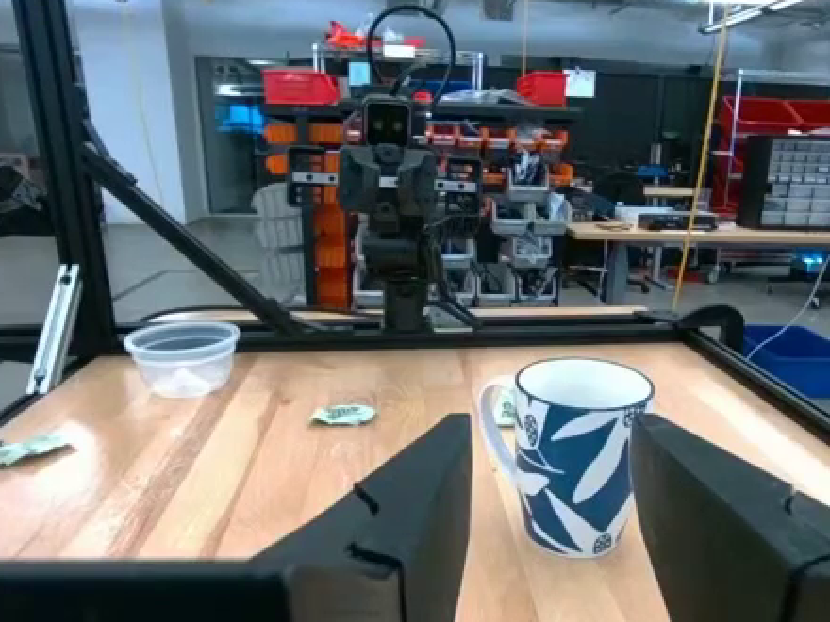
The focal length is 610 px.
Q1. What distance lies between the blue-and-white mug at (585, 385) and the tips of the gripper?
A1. Straight-line range from the fingertips to the blue-and-white mug at (585, 385): 29.4cm.

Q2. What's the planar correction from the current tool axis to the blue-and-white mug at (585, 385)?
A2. To center the blue-and-white mug at (585, 385) on the tool axis, the gripper moves 5.1cm to the right and 11.7cm down.

